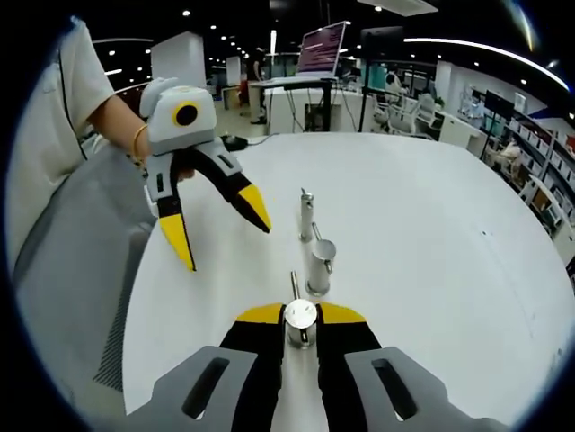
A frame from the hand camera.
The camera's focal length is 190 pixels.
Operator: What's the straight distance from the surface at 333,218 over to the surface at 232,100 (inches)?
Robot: Roughly 198.7 in
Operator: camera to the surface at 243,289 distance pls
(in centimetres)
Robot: Roughly 18.5 cm
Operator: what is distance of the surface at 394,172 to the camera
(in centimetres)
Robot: Roughly 37.0 cm
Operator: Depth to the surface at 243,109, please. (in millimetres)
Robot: Roughly 4007 mm
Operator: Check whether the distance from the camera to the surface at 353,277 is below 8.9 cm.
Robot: No
